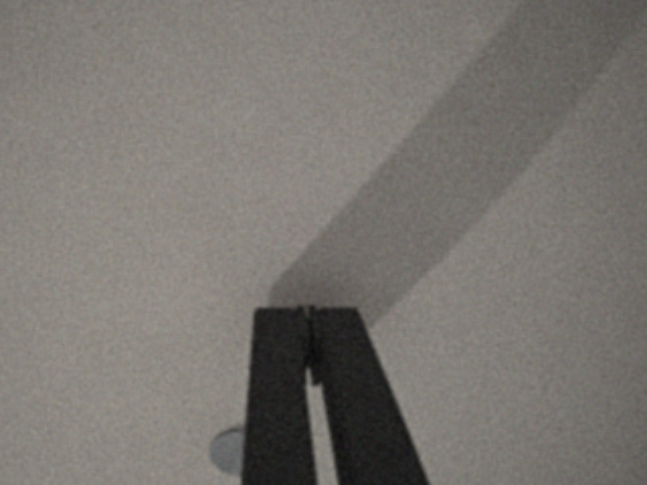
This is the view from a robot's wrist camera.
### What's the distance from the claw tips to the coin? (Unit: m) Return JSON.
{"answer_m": 0.052}

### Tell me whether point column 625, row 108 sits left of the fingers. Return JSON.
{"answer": false}

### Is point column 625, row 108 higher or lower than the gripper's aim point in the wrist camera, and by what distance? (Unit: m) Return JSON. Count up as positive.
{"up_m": 0.069}

